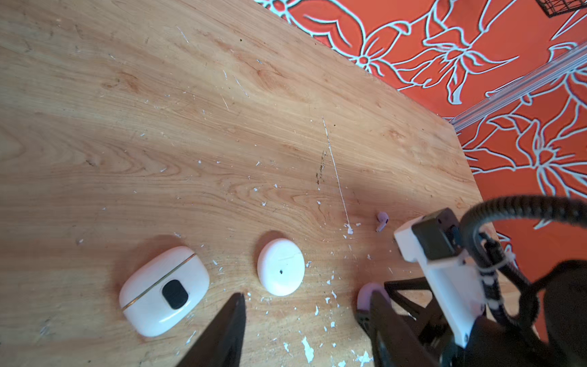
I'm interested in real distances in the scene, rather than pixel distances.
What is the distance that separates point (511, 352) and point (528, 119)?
745 mm

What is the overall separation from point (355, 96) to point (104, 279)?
44.9cm

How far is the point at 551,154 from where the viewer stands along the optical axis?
0.56 metres

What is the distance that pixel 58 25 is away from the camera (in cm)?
21.6

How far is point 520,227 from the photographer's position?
602mm

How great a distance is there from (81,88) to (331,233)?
28.9 cm

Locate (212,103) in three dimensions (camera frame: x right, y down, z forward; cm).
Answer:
(-9.6, -9.0, 27.3)

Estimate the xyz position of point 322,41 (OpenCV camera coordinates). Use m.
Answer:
(0.065, -0.296, 0.491)

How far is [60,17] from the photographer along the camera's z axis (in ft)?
0.72

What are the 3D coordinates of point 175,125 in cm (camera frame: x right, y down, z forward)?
(-12.1, -5.7, 24.0)

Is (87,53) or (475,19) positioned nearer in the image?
(87,53)

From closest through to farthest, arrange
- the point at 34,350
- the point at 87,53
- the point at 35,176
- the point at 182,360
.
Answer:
the point at 182,360 → the point at 34,350 → the point at 35,176 → the point at 87,53

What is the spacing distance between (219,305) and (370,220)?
23.2 centimetres

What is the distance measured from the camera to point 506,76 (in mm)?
600

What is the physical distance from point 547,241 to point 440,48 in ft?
1.76

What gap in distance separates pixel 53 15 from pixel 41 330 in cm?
24.8

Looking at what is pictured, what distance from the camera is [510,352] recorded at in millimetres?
160

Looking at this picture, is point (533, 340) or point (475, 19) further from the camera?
point (475, 19)

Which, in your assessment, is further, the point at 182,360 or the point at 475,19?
the point at 475,19

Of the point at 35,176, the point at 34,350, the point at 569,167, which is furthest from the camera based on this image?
the point at 569,167

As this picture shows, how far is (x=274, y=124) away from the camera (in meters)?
0.31

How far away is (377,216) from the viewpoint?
1.154 feet

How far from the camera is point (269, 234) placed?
0.25 m
